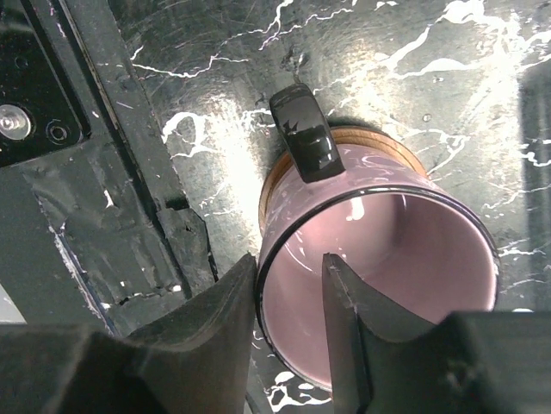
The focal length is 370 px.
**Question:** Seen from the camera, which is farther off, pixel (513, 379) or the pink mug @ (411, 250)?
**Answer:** For pixel (513, 379) versus the pink mug @ (411, 250), the deeper object is the pink mug @ (411, 250).

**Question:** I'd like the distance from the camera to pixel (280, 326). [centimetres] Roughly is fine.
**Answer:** The z-distance from the camera to pixel (280, 326) is 15 cm.

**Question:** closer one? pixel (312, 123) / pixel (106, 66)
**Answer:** Between pixel (312, 123) and pixel (106, 66), the lens is nearest to pixel (312, 123).

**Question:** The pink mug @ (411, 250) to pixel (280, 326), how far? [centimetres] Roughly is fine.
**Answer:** Pixel (280, 326) lies at a distance from the pink mug @ (411, 250) of about 9 cm.

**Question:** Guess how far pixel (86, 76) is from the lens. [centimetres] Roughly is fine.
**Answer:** The distance between the lens and pixel (86, 76) is 22 cm.

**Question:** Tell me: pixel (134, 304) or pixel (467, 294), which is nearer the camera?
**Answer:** From the camera's viewpoint, the closer of pixel (134, 304) and pixel (467, 294) is pixel (467, 294).

